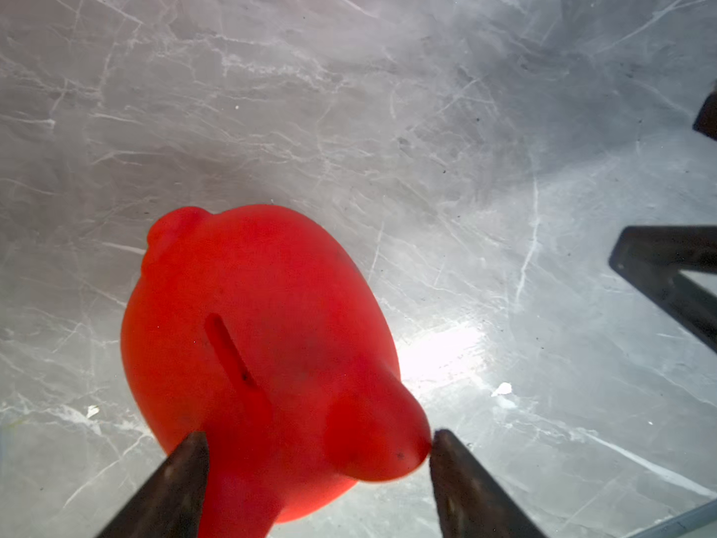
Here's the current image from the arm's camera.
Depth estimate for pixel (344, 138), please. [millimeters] Pixel (344, 138) sits about 193 millimetres away.
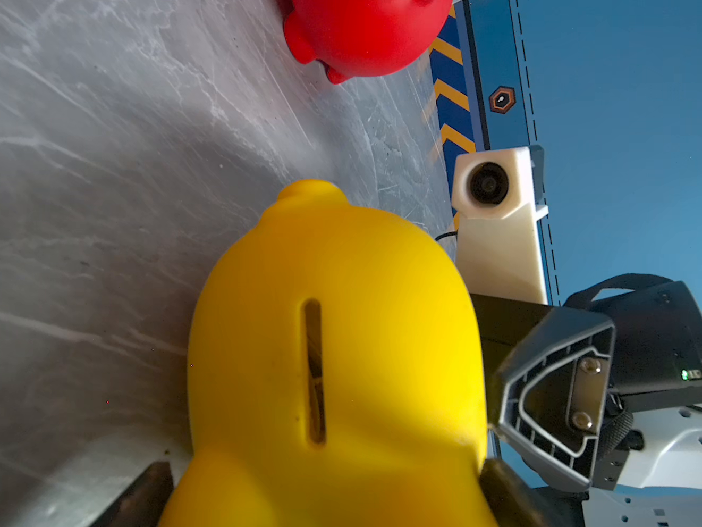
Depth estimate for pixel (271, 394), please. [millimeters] Pixel (271, 394) sits about 80 millimetres away.
